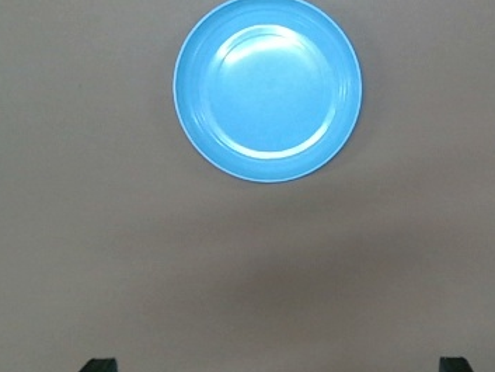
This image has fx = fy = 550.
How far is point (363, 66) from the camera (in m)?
0.594
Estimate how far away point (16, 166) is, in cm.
59.8
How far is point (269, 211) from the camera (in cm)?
61.9
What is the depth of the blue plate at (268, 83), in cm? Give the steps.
Physical size: about 19.6 cm
Edges: (174, 87), (361, 87)
Size in the image = 361 - 174 = 187 px
Depth = focal length * physical size / size in the image = 550 * 19.6 / 187 = 57.6 cm
